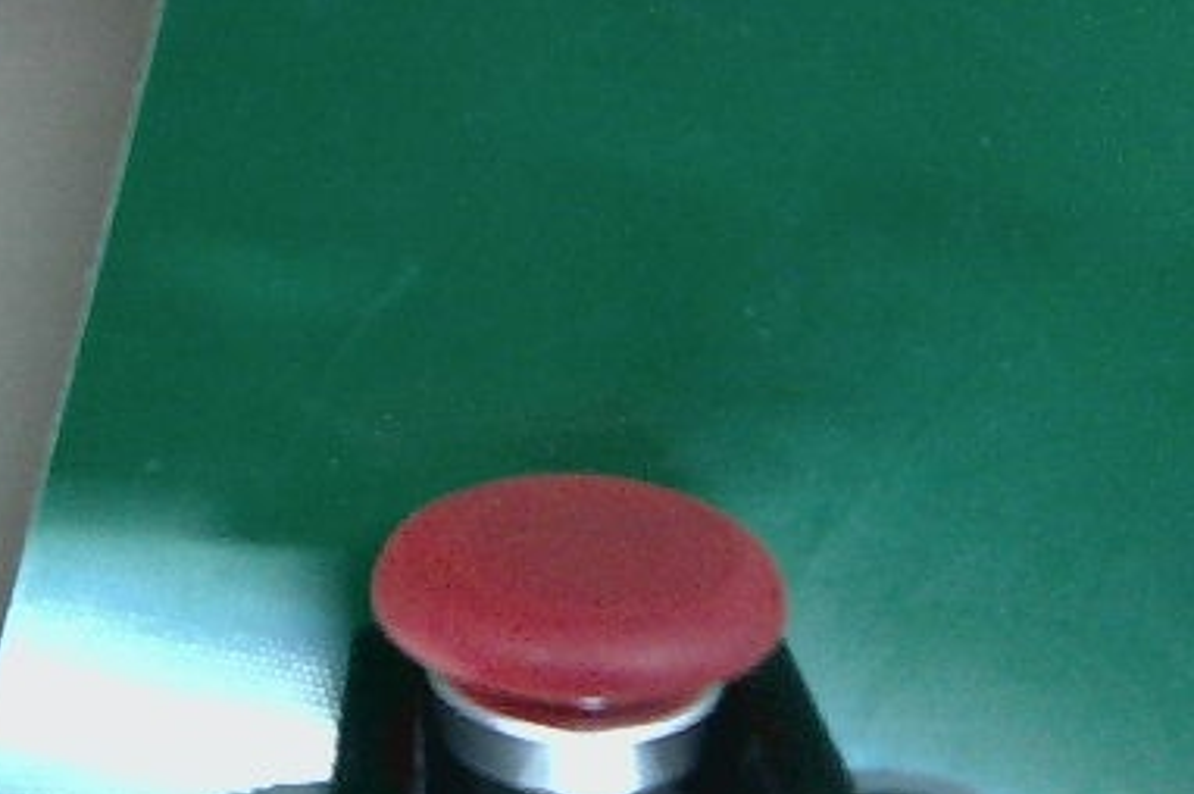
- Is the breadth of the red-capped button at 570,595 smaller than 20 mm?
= no
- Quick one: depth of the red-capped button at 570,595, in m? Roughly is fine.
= 0.14
